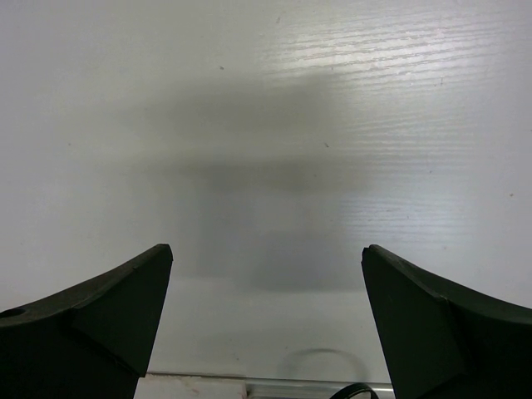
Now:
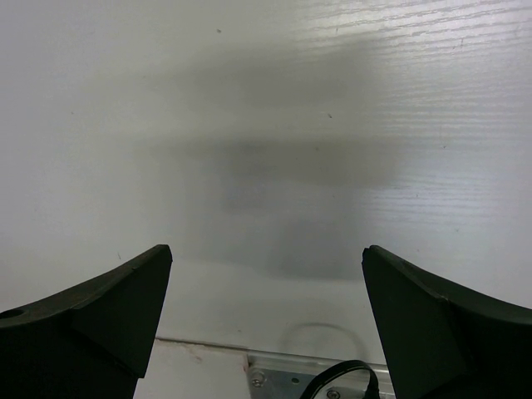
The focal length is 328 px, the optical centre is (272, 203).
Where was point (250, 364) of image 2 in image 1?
[249, 393]
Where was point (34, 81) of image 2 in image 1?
[31, 114]
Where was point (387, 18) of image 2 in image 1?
[374, 58]
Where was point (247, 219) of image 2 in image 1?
[245, 244]
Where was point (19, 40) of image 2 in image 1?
[19, 75]
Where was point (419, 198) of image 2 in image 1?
[409, 219]
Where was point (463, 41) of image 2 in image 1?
[441, 79]
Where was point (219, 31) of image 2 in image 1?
[219, 68]
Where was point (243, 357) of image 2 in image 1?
[241, 385]
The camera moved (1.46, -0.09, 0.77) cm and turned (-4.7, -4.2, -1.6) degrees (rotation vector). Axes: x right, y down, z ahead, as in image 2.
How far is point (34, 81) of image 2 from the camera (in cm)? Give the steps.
In image 1: (31, 114)
Lens distortion: small
Corrected for the turn = (31, 114) rotated by (4.7, 4.2, 1.6) degrees = (63, 83)
Shift in x = 63 − 34 = 29 px
Pixels from centre = 63 − 272 = -209 px
Depth = (focal length × move right − pixels from centre × move ahead) / shift = (328 × 1.46 − (-209) × 0.77) / 29 = (478.88 − (-160.93)) / 29 = 639.81 / 29 = 22.1 cm
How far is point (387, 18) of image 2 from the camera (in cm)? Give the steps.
In image 1: (374, 58)
Lens distortion: small
Corrected for the turn = (374, 58) rotated by (4.7, 4.2, 1.6) degrees = (411, 23)
Shift in x = 411 − 387 = 24 px
Pixels from centre = 411 − 272 = 139 px
Depth = (focal length × move right − pixels from centre × move ahead) / shift = (328 × 1.46 − 139 × 0.77) / 24 = (478.88 − 107.03) / 24 = 371.85 / 24 = 15.5 cm
